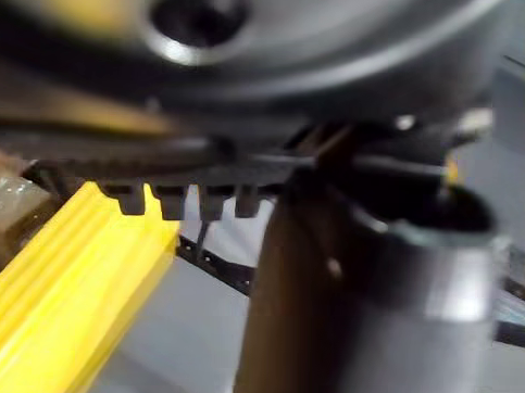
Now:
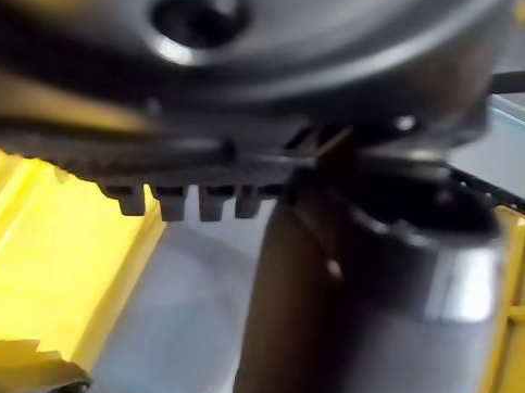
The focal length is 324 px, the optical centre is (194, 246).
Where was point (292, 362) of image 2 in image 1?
on the gripper
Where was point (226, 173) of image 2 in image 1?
on the gripper
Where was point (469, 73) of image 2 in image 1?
on the gripper
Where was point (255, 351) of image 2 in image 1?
on the gripper
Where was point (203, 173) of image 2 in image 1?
on the gripper
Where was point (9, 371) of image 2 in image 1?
out of view
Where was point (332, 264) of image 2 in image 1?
on the gripper
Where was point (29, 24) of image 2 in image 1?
on the gripper
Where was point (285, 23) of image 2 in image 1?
moved
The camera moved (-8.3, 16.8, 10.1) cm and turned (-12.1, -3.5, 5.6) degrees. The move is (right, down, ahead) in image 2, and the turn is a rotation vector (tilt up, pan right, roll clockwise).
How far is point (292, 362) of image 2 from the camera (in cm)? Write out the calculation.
Match in image 1: it moves with the camera, so can't triangulate
Estimated depth ≈ 5.3 cm
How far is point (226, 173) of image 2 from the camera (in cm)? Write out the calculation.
Match in image 1: it moves with the camera, so can't triangulate
Estimated depth ≈ 6.7 cm
